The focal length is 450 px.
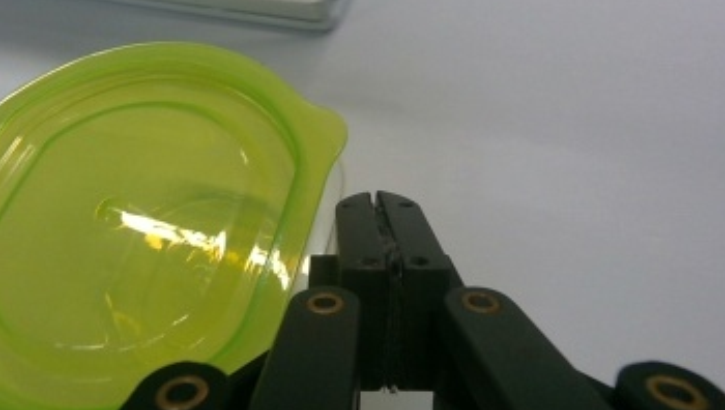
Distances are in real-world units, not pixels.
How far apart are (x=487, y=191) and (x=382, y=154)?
0.042 m

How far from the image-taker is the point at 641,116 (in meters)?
0.177

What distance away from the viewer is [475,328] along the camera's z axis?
0.222 ft

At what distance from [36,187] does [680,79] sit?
260 millimetres

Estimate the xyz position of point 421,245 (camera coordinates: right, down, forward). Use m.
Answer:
(0.011, 0.008, 0.087)

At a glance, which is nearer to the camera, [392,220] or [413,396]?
[392,220]

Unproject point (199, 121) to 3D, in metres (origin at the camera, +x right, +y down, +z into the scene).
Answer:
(-0.067, -0.035, 0.181)

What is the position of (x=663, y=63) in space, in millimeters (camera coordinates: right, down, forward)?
(121, -57, 188)

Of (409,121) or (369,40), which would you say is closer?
(409,121)

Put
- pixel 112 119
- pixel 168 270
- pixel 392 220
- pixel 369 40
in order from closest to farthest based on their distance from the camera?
pixel 392 220, pixel 168 270, pixel 112 119, pixel 369 40

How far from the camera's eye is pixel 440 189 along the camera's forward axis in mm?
170

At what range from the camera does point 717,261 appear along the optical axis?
0.151 metres

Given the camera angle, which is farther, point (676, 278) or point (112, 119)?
point (112, 119)

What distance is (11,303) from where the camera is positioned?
0.154 meters

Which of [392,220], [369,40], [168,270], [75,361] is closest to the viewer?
[392,220]

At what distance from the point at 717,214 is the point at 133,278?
20.3 centimetres

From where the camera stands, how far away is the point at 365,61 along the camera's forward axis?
0.200 metres

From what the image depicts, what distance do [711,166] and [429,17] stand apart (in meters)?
0.125

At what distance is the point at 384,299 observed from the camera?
81 mm

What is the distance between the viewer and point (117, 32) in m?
0.223

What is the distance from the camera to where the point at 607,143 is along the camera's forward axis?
0.173m

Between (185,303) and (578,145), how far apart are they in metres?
0.154

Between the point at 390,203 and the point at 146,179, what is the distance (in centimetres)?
11.2
